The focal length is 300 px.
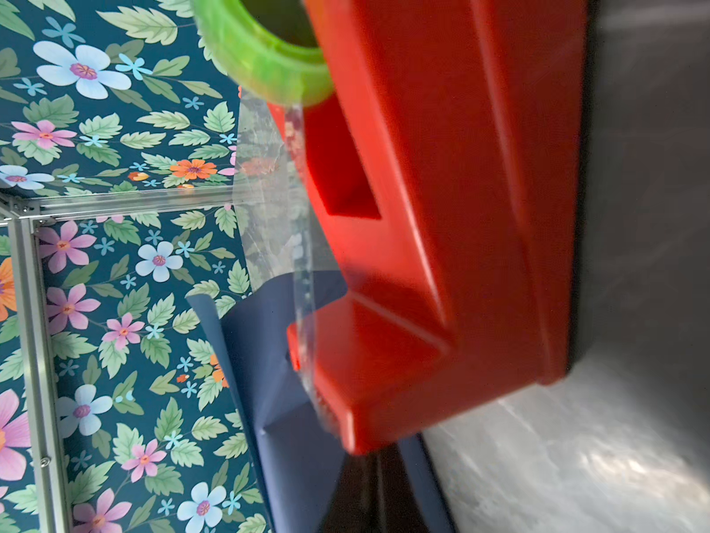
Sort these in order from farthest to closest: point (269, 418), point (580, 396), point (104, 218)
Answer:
point (104, 218), point (269, 418), point (580, 396)

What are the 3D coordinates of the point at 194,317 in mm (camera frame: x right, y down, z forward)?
(-372, 110, 725)

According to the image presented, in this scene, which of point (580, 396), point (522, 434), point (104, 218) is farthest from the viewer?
point (104, 218)

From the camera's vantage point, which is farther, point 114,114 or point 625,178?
point 114,114

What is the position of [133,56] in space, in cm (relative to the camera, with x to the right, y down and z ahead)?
(-27.9, -25.0, 38.6)

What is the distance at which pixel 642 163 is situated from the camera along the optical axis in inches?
2.38

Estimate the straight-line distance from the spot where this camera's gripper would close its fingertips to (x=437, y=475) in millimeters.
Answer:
91

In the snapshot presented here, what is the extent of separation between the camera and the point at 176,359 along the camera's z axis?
69.7 cm

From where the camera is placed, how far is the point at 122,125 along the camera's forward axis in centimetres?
48.9

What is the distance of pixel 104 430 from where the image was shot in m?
0.630

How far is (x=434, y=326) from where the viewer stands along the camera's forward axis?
0.064m

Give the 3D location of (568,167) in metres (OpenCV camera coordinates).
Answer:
(0.048, -0.021, 0.063)

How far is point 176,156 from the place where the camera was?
596mm

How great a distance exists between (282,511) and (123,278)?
0.738 meters

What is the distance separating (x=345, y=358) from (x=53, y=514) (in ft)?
2.628

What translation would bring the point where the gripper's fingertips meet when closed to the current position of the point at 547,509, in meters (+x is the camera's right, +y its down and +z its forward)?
(0.061, 0.030, 0.004)

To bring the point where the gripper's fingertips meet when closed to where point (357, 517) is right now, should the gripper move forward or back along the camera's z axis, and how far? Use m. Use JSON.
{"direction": "back", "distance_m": 0.036}

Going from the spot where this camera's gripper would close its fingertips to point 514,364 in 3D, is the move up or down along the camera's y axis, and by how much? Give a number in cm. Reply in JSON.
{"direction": "up", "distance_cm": 2.5}

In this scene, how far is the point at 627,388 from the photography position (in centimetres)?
7.2

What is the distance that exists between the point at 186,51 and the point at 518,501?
0.526 m

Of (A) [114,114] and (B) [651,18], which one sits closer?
(B) [651,18]

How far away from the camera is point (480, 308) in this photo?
0.203 ft

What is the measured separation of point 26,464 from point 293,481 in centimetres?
75.3

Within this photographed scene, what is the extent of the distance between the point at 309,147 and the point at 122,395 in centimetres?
78.5

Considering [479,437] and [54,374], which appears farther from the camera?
[54,374]

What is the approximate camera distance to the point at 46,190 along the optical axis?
1.996ft

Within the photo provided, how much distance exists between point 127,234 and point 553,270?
0.852 metres
